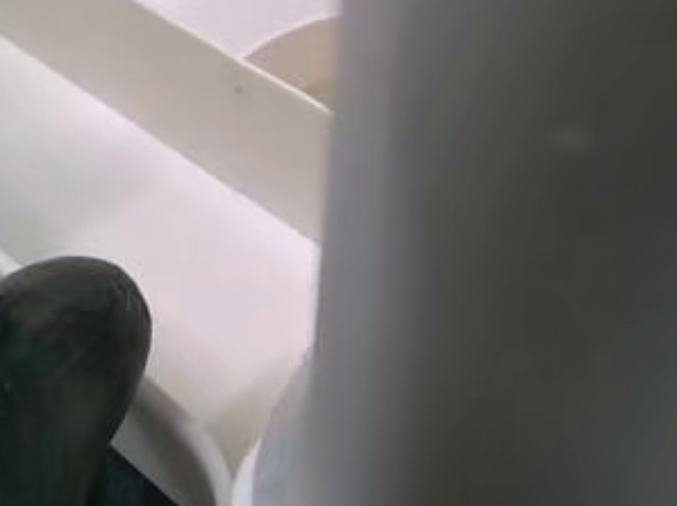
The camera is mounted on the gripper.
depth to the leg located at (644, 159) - 2.1 inches.
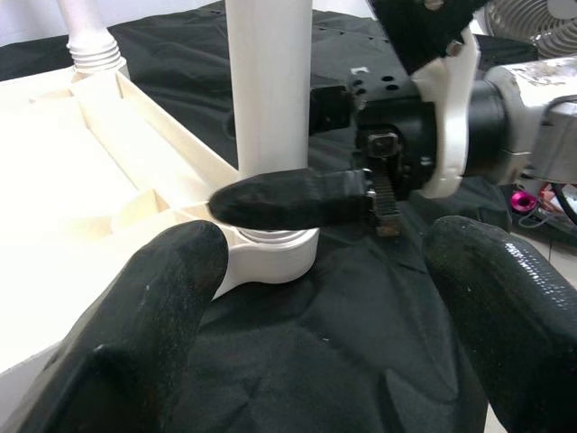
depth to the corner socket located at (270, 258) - 7.8 inches.
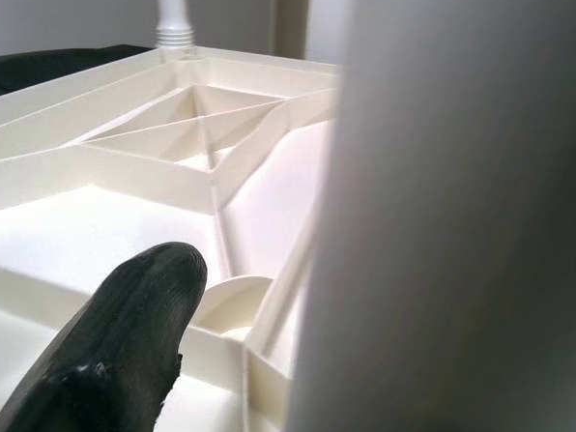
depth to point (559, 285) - 2.5 inches.
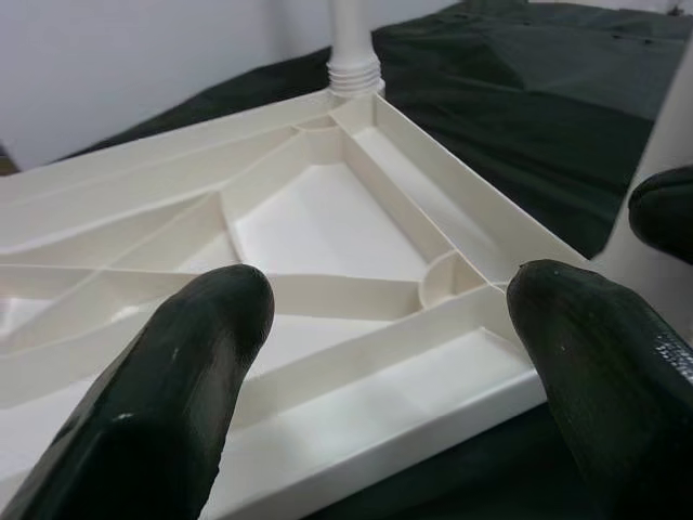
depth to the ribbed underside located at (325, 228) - 11.1 inches.
